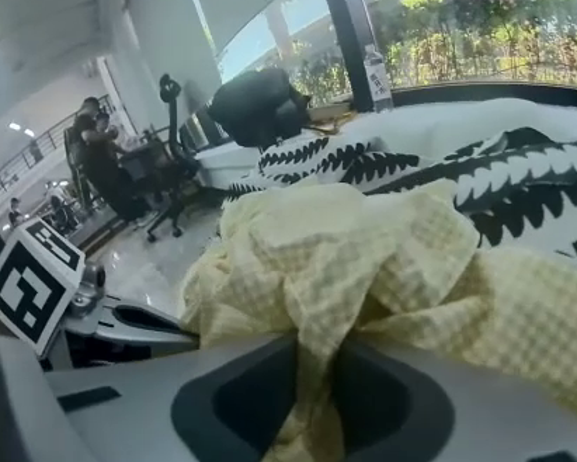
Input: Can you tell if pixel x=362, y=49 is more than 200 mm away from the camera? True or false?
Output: True.
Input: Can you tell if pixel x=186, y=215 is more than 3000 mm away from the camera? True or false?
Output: False.
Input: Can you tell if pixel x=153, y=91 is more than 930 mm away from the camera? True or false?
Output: True.
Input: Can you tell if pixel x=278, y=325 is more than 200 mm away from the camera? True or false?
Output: False.
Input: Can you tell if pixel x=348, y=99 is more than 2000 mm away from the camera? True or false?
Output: False.
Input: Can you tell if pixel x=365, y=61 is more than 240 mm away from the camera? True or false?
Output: True.
